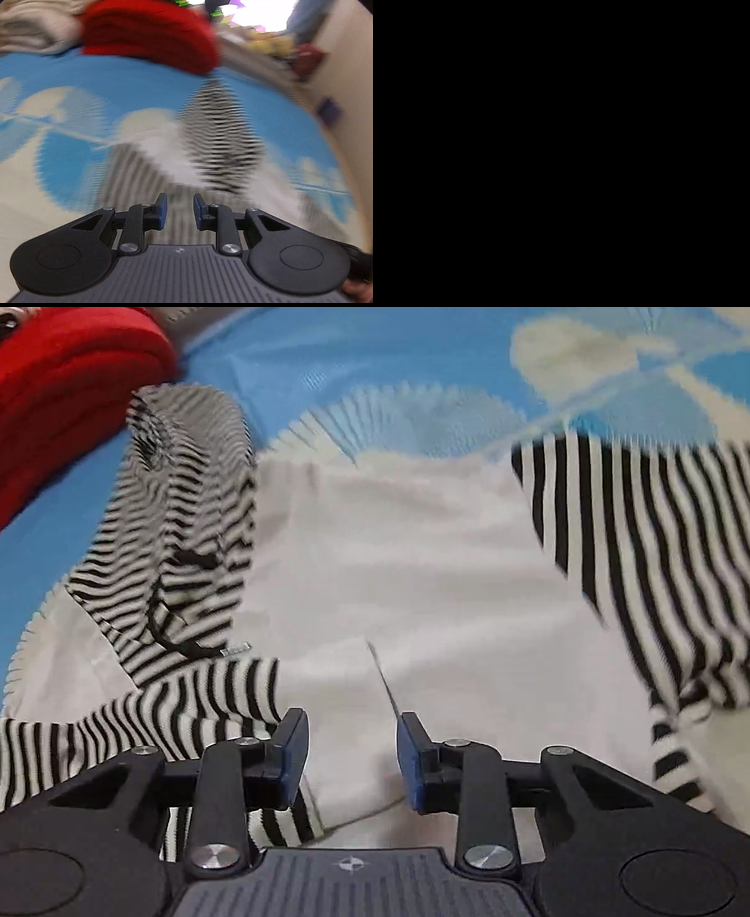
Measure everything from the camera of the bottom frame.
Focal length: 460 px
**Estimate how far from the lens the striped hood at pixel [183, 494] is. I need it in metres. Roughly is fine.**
Around 0.38 metres

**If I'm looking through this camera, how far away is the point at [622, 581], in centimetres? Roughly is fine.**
Around 22 centimetres

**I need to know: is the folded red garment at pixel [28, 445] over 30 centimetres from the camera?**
Yes

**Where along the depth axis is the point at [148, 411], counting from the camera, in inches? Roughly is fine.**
Around 18 inches

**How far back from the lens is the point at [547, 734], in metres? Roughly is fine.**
Around 0.20 metres

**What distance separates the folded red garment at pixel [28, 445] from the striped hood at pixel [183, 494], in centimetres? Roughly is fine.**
Around 40 centimetres

